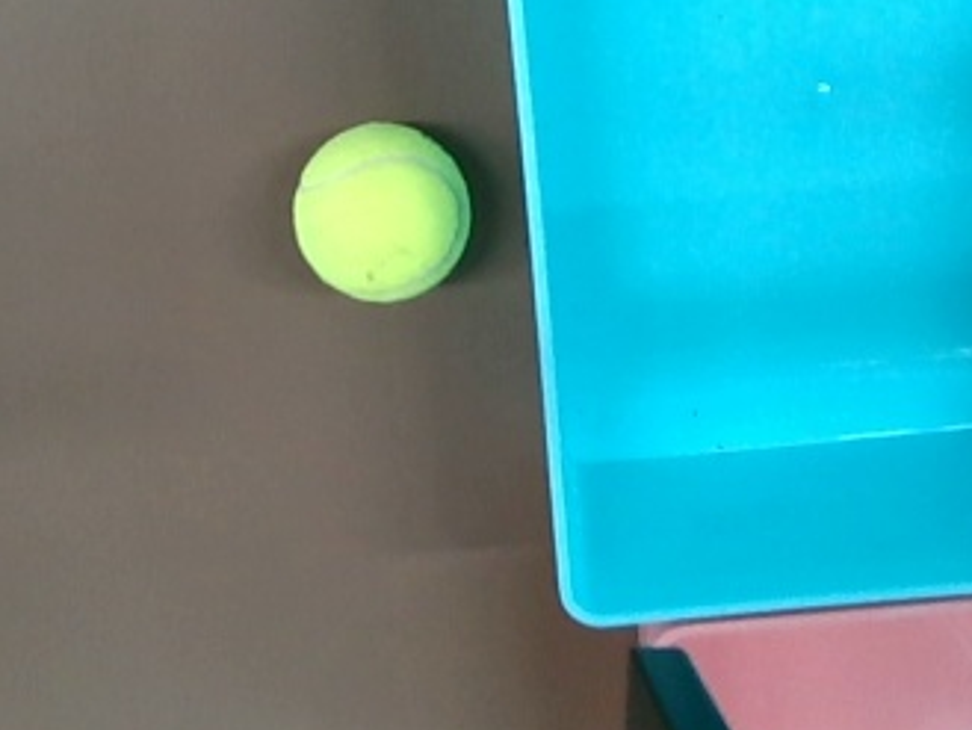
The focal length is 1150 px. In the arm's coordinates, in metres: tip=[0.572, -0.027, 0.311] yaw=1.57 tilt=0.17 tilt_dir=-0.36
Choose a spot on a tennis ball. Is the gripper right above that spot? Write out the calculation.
Tennis ball: pixel (379, 208)
Going straight down, the gripper lands at: (383, 220)
Offset right in the image ~ -0.001 m
Offset up in the image ~ 0.004 m
Image right, in the arm's axes = (cos(yaw), sin(yaw)) = (cos(1.57), sin(1.57)) = (0.001, 1.000)
Image up, in the arm's axes = (-sin(yaw), cos(yaw)) = (-1.000, 0.001)
Move = offset right * image right + offset up * image up = -0.001 * (0.001, 1.000) + 0.004 * (-1.000, 0.001) = (-0.004, -0.001) m
New position = tip + move = (0.572, -0.027) + (-0.004, -0.001) = (0.568, -0.028) m
Length of the move = sqrt((-0.004)**2 + (-0.001)**2) = 0.004 m
Lined up (within 0.02 m)? 0.004 < 0.02, so yes
